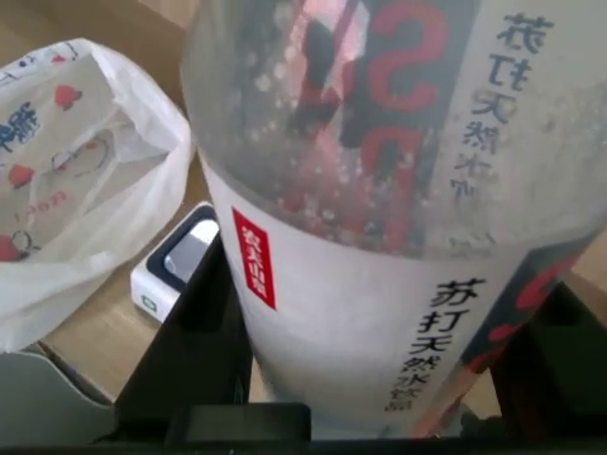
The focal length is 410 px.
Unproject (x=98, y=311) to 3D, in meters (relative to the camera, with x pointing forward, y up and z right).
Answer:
(0.421, -0.084, -0.205)

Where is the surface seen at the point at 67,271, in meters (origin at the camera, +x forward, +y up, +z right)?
(0.394, -0.041, -0.219)

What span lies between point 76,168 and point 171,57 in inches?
11.24

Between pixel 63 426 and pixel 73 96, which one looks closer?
pixel 73 96

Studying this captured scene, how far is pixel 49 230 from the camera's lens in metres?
0.458

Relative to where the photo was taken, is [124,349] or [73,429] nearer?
[124,349]

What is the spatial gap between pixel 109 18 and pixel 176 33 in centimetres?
11.2

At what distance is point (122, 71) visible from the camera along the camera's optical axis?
0.486 metres

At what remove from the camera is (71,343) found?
39.9cm

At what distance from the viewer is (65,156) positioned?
510mm

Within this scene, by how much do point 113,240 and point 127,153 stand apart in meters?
0.141

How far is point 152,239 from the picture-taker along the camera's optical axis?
0.469m

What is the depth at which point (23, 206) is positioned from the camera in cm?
46.9

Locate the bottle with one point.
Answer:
(425, 191)

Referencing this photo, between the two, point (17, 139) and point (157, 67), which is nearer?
point (17, 139)

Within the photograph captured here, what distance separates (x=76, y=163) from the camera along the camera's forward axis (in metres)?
0.516

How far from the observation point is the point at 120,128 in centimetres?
55.1

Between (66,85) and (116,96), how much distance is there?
5.7 centimetres
